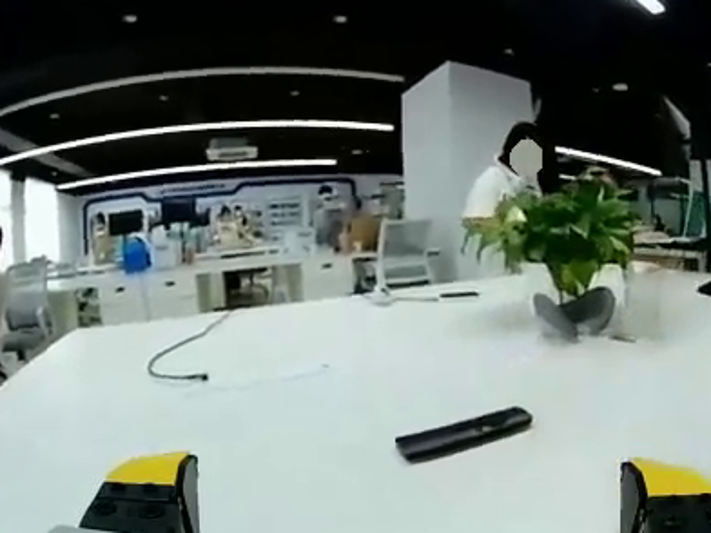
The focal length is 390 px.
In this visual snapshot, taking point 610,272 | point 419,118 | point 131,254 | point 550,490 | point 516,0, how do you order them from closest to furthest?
point 550,490, point 610,272, point 516,0, point 131,254, point 419,118

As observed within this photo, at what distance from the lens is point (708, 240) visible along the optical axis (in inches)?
46.95

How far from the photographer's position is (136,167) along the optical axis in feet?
14.854

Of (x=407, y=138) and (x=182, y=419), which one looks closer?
(x=182, y=419)

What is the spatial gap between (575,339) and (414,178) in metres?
3.318

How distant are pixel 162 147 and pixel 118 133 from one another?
694 millimetres

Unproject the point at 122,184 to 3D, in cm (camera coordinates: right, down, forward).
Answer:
(-326.9, -112.3, 452.4)

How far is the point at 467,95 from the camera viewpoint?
303.9 centimetres

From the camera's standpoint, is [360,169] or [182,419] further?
[360,169]

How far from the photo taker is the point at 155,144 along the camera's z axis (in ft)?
14.682

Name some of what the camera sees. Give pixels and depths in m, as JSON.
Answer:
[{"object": "remote", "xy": [465, 434], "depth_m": 0.352}]

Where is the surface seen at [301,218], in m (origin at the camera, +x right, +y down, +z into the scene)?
(-0.684, -0.603, 4.813)

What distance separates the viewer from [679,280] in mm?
990

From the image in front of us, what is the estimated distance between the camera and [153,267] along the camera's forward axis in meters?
3.034

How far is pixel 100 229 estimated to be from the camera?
13.704ft

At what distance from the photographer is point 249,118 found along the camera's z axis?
176.04 inches

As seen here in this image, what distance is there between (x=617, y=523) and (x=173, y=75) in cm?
395.0

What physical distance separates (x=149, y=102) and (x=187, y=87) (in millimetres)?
556
